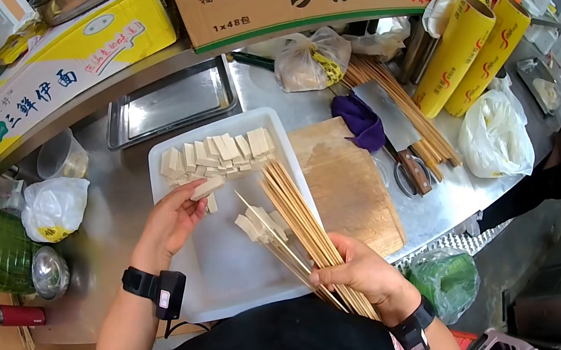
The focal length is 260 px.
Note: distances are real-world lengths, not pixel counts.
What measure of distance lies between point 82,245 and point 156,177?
0.39 m

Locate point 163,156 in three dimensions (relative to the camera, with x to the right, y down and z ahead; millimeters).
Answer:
(-235, -38, 489)

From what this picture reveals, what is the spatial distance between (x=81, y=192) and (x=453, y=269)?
1.66 meters

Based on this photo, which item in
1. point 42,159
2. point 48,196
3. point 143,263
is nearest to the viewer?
point 143,263

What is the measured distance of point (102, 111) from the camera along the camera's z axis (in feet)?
2.18

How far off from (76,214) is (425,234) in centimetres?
86.3

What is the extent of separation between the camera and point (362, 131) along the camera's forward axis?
22.76 inches

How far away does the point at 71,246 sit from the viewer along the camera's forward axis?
0.55 m

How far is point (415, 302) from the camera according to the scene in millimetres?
268

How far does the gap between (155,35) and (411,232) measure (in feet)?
2.12

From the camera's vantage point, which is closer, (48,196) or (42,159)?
(48,196)

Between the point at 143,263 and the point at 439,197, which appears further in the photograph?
the point at 439,197

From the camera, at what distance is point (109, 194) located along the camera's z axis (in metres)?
0.63

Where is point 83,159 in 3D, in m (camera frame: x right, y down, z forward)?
(-0.582, -0.051, 0.611)

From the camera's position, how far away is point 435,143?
0.59 metres

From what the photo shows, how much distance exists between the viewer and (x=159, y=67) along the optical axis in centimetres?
44.7

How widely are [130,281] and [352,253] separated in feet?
0.97

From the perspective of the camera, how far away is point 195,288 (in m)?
0.45

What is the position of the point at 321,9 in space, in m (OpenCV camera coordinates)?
(0.070, -0.259, 0.344)

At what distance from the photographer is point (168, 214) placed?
1.142 ft

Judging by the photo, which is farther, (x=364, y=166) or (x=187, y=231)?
(x=364, y=166)

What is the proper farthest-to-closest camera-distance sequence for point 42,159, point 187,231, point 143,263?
1. point 42,159
2. point 187,231
3. point 143,263

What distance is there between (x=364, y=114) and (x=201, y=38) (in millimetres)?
420
